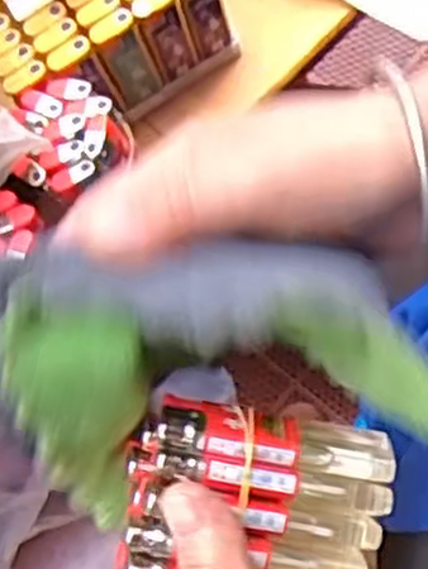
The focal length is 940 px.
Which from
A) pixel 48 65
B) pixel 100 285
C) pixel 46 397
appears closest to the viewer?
pixel 100 285

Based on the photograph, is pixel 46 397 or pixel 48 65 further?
pixel 48 65

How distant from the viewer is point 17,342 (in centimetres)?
27.8

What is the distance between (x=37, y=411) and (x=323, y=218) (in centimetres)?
10.7

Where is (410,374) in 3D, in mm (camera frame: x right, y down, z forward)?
(52, 24, 246)

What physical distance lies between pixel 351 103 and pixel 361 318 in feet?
0.258

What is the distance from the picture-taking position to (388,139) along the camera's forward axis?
0.925 feet

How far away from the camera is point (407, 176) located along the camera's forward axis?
0.284 m

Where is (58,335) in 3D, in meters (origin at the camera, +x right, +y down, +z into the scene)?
(-0.044, 0.015, 0.273)

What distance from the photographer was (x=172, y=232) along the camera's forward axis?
26.9 centimetres

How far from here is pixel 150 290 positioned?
0.266m

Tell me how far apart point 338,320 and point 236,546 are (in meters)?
0.078

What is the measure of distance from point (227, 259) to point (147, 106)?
0.930 ft

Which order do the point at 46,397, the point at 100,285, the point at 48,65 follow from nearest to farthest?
the point at 100,285 → the point at 46,397 → the point at 48,65

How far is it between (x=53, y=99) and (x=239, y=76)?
5.02 inches

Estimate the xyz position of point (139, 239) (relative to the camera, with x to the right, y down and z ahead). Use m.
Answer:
(-0.021, -0.013, 0.269)

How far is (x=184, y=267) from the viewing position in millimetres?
269

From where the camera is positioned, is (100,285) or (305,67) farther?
(305,67)

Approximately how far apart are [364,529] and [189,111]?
30.6cm

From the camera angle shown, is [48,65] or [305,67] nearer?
[48,65]

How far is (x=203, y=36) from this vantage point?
0.516m

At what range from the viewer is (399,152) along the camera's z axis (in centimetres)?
28.2

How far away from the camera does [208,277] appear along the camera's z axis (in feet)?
0.885
